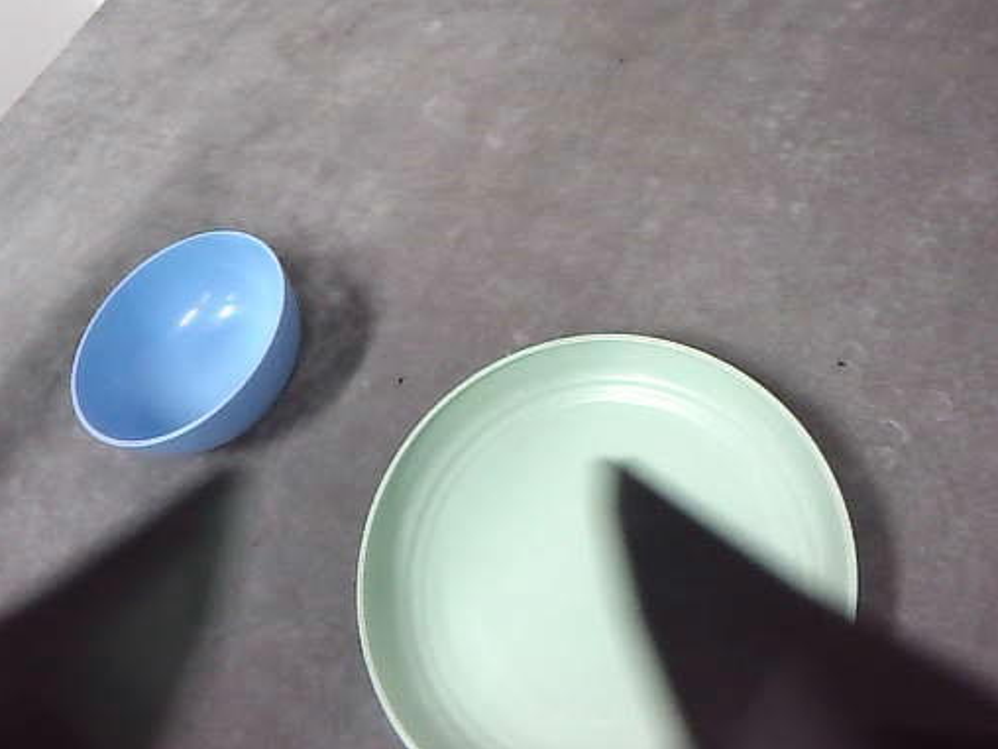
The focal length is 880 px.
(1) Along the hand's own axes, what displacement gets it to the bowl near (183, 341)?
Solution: 0.140 m to the left, 0.154 m down, 0.373 m forward
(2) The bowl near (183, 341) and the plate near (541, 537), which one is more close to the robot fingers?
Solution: plate
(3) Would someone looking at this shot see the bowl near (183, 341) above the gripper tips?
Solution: yes
